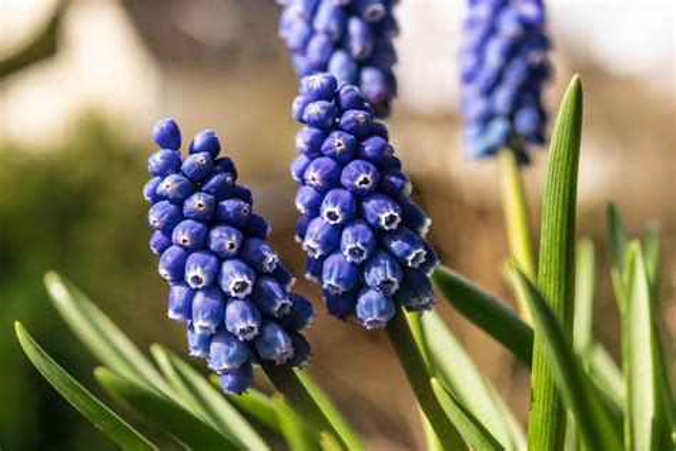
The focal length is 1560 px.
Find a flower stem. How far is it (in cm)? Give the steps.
Position in the image: (516, 220)
Opposite edges: (507, 147), (531, 323)
Size in the image = √((531 - 507)² + (323 - 147)²) = 178 px
Real size ≈ 3.7 cm
Depth = focal length × real size / size in the image = 1560 × 3.7 / 178 = 32.4 cm
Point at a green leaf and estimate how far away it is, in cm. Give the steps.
Position in the image: (101, 333)
Opposite edges: (44, 277), (169, 394)
Size in the image = √((169 - 44)² + (394 - 277)²) = 171 px
Real size ≈ 3.2 cm
Depth = focal length × real size / size in the image = 1560 × 3.2 / 171 = 29.2 cm
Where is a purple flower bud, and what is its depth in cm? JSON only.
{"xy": [208, 310], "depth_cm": 22.5}
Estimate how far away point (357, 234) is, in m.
0.23
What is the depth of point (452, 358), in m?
0.30
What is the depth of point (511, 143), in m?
0.35
